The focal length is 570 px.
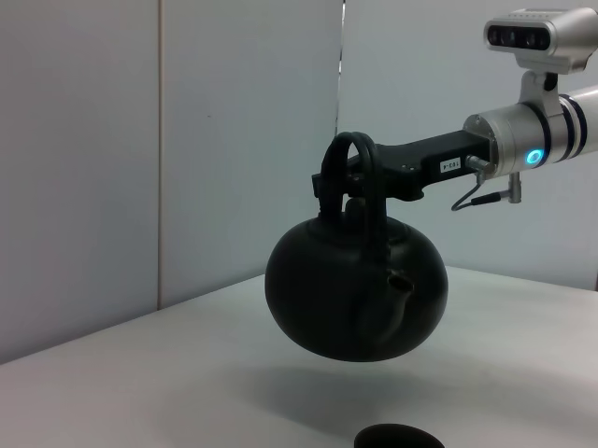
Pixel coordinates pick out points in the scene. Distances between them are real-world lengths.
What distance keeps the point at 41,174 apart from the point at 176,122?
164 millimetres

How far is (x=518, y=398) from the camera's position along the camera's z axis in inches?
17.52

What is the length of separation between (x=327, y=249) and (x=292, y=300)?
0.131ft

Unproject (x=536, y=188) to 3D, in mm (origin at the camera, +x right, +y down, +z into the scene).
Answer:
(337, -52, 794)

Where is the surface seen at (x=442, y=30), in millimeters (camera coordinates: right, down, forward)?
(215, -282, 824)

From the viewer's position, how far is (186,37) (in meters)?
0.595

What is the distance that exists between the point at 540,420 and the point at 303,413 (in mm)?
170

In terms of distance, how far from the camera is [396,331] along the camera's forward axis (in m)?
0.352

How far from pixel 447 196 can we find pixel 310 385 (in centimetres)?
48.9

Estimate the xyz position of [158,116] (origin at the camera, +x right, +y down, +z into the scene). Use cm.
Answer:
(-13.6, -11.1, 57.7)

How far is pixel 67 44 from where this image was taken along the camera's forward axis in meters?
0.479

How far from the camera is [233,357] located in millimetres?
500

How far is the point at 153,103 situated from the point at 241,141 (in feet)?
0.506

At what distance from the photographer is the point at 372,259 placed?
13.45 inches

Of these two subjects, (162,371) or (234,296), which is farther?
(234,296)

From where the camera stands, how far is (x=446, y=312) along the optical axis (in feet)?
2.102

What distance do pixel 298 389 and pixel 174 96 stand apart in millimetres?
328

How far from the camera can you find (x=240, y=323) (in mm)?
584

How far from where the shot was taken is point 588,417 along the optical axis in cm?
41.7

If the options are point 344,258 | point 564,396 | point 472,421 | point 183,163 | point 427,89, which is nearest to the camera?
point 344,258

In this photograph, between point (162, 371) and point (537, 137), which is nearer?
point (537, 137)

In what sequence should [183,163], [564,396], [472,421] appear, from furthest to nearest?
[183,163] > [564,396] > [472,421]

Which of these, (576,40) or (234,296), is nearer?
(576,40)
